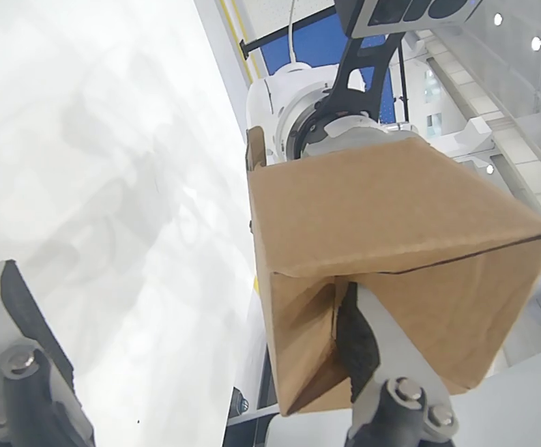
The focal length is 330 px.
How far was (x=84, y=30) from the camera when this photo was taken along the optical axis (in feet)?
0.95

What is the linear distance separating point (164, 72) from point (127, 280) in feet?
0.92

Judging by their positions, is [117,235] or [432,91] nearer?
[117,235]

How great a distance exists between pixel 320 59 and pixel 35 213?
298.3 centimetres

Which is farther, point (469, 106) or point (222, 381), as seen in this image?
point (469, 106)

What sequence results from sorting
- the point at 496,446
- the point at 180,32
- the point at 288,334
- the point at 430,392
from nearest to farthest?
the point at 430,392 → the point at 288,334 → the point at 496,446 → the point at 180,32

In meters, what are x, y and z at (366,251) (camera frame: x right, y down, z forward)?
(0.027, 0.008, 0.097)

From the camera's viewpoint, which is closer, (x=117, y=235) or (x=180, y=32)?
(x=117, y=235)

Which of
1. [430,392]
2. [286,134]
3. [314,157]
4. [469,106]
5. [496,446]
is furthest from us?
[469,106]

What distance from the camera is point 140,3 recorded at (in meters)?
0.40

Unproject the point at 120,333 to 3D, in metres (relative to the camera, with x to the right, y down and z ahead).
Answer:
(-0.130, 0.095, 0.260)

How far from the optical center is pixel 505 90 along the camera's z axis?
541.2 cm

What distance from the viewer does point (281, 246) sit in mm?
102

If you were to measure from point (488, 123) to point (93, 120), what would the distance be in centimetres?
632.0

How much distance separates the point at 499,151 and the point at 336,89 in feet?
19.97

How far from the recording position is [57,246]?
216 mm

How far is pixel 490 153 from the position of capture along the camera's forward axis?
5.51 meters

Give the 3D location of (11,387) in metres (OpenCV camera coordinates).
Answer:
(-0.055, 0.034, 0.056)

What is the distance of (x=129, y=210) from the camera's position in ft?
1.00

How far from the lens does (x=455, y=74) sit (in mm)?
5968

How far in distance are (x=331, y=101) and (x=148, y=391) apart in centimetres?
29.1

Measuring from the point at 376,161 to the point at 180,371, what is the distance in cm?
30.4

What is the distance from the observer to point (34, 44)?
233mm
